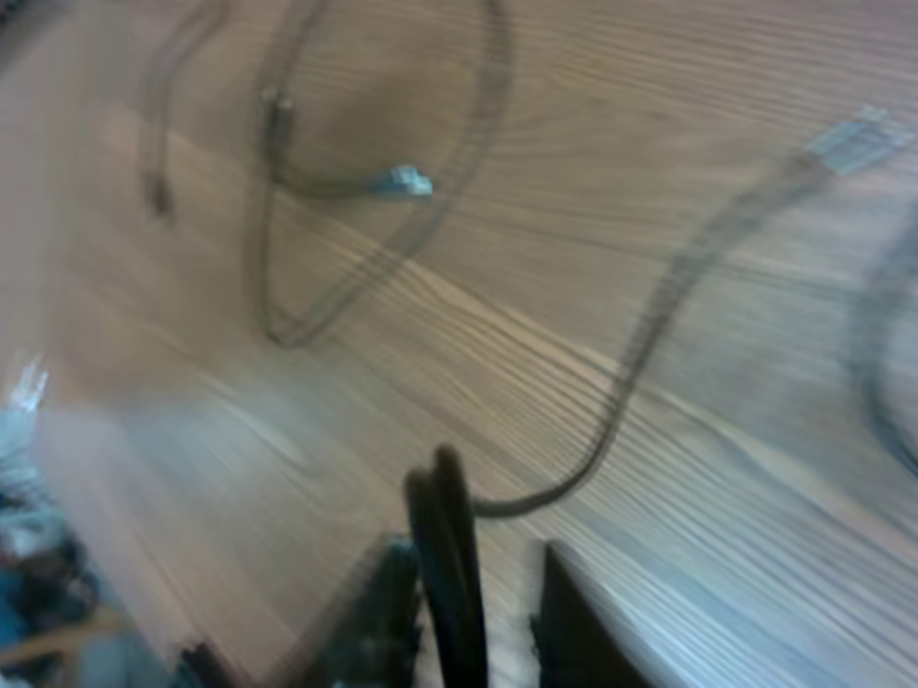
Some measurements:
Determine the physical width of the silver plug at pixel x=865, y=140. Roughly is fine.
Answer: The span of the silver plug at pixel x=865, y=140 from edge to edge is 2 cm.
